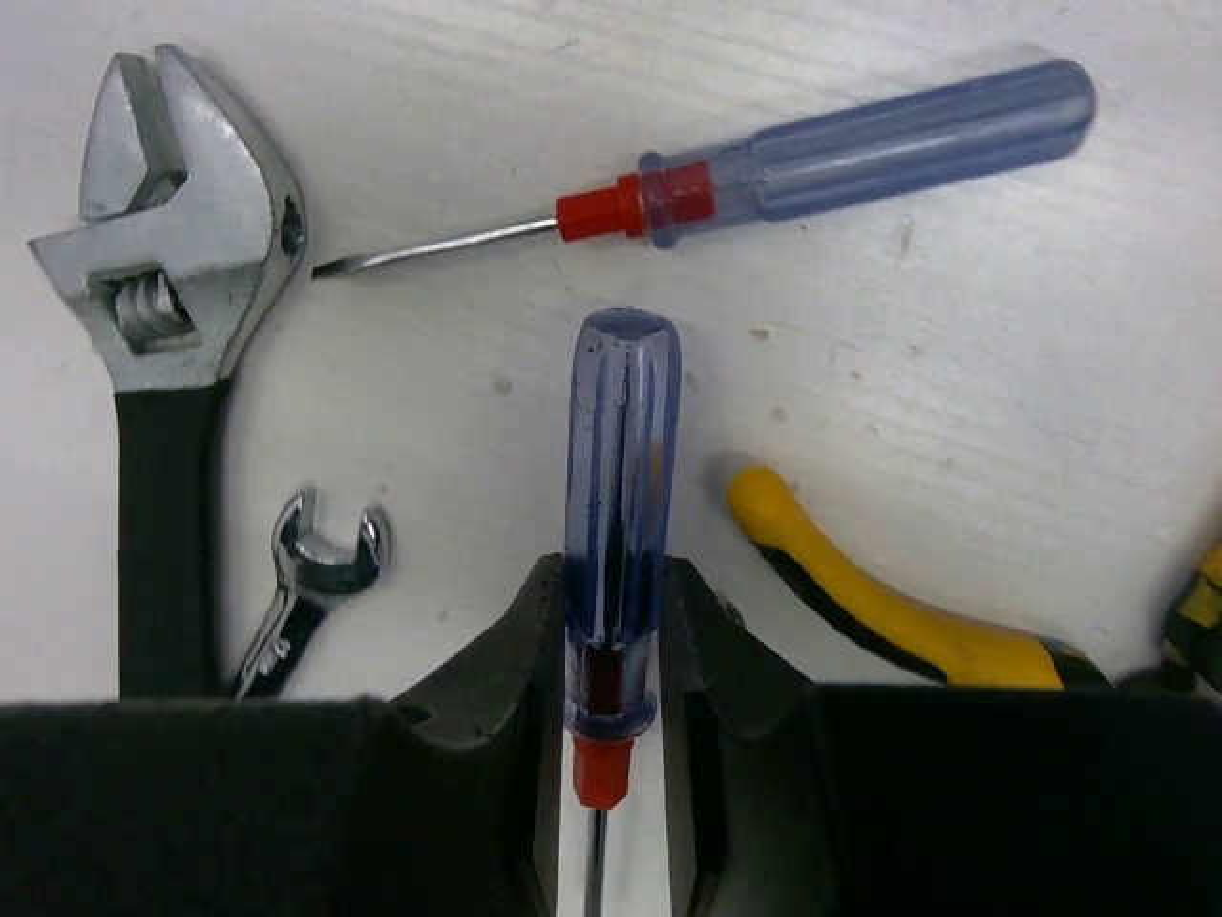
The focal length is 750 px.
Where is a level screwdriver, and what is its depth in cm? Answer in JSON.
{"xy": [1024, 115], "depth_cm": 11.3}
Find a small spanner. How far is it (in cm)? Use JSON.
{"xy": [319, 574], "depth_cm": 16.2}
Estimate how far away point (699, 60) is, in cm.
12.3
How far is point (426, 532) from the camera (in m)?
0.159
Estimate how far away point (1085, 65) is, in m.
0.118
